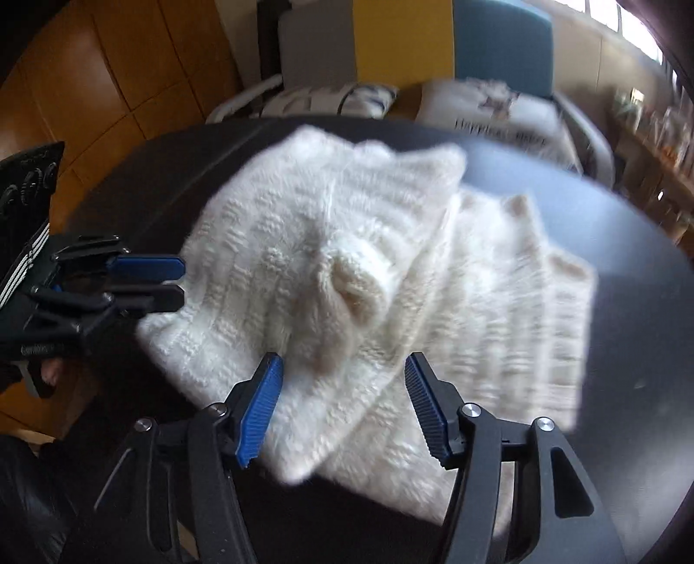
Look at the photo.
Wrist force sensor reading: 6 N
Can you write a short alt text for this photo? Robot grippers are positioned around a cream knitted garment on a dark round table.
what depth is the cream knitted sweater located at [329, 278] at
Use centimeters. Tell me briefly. It's about 11.3 cm away.
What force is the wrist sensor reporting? The wrist sensor is reporting a force of 6 N.
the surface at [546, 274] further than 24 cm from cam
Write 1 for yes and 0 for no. 0
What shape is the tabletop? Rounded, with a curved edge
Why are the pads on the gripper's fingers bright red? The pads on the gripper's fingers are blue, not red.
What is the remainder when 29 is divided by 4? The remainder is 1, because 4 times 7 is 28.
